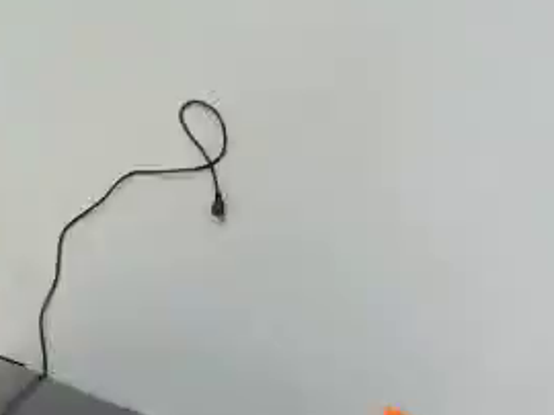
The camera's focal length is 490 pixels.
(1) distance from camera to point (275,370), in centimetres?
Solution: approx. 95 centimetres
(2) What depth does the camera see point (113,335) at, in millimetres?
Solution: approx. 995 millimetres
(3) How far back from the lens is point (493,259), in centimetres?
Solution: approx. 101 centimetres
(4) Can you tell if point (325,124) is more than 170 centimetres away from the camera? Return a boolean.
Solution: false
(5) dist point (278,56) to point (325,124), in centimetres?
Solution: approx. 19 centimetres
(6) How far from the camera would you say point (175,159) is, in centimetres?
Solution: approx. 112 centimetres
